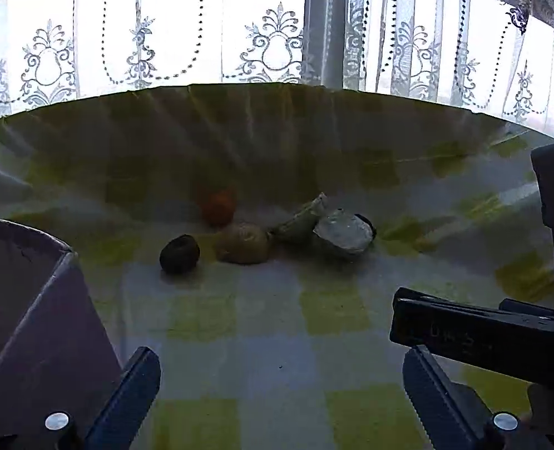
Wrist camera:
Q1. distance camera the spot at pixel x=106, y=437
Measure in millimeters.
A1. 66

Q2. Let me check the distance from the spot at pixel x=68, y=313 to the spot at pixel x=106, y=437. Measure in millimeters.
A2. 79

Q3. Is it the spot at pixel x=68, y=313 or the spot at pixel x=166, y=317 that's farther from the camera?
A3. spot at pixel x=166, y=317

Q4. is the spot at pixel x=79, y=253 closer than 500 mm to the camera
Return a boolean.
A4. True

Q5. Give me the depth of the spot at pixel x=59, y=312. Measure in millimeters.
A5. 120

